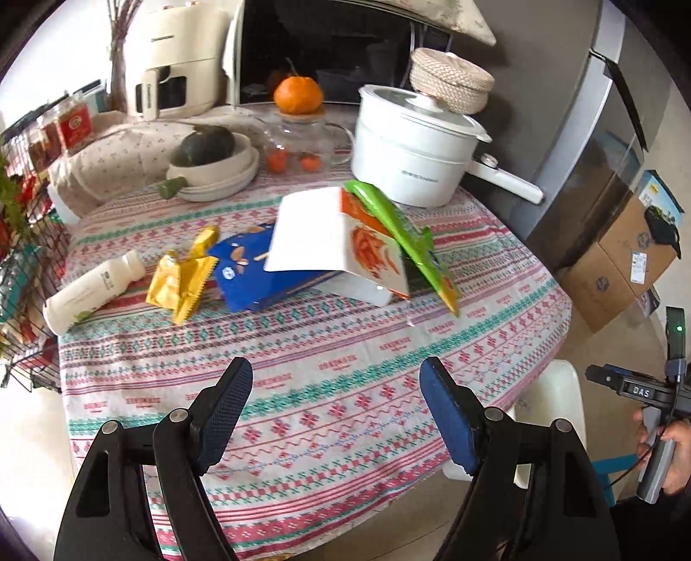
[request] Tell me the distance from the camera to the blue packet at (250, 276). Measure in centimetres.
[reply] 23.9 centimeters
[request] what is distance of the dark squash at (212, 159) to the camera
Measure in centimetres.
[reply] 36.0 centimeters
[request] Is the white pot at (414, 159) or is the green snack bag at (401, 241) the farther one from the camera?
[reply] The white pot
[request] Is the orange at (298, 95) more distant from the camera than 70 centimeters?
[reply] No
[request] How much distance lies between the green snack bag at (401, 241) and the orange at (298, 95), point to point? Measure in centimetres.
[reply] 30.0 centimeters
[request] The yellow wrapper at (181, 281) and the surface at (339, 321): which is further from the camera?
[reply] The surface at (339, 321)
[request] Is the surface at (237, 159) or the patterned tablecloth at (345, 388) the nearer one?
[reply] The patterned tablecloth at (345, 388)
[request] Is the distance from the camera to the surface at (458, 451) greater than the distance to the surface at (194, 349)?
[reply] No
